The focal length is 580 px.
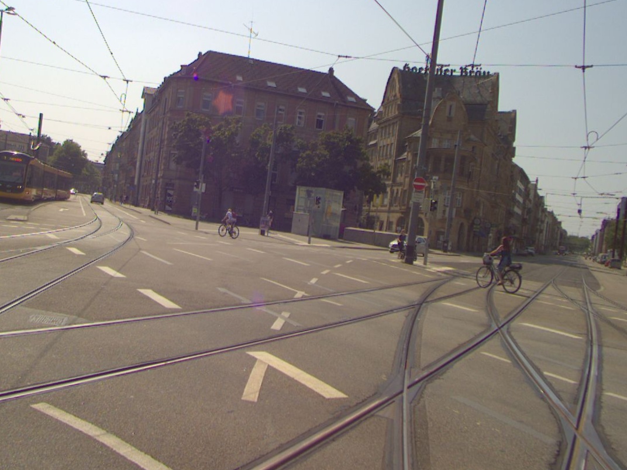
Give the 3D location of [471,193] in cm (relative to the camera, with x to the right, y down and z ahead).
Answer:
(2085, -552, 8266)

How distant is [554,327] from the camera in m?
12.4

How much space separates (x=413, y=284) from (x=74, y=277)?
1121cm

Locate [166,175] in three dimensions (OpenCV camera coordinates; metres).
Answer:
(-17.08, -6.67, 65.30)

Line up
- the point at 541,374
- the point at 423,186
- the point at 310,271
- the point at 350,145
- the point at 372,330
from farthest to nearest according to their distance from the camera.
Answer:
the point at 350,145
the point at 423,186
the point at 310,271
the point at 372,330
the point at 541,374

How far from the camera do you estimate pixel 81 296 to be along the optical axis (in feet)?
26.0

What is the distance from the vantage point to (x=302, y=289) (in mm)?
12500

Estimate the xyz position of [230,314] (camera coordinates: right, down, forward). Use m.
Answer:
(-1.22, 1.12, 8.37)

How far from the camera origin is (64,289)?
829 cm

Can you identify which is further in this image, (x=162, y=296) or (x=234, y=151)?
(x=234, y=151)

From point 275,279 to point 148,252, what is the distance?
14.6 ft

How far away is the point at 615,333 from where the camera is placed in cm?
1309

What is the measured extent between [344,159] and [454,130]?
23.9 meters

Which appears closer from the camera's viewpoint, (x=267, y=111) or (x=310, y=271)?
(x=310, y=271)

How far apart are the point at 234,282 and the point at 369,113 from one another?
6394 cm

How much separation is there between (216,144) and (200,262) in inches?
1625

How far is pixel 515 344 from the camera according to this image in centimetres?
979

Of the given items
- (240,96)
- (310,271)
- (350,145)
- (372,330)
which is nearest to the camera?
(372,330)

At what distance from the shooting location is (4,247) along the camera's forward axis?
12.2 m

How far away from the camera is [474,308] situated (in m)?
13.8

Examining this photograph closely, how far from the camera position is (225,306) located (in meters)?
8.98

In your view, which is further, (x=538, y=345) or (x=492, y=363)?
(x=538, y=345)

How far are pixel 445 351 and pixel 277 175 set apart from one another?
6234cm
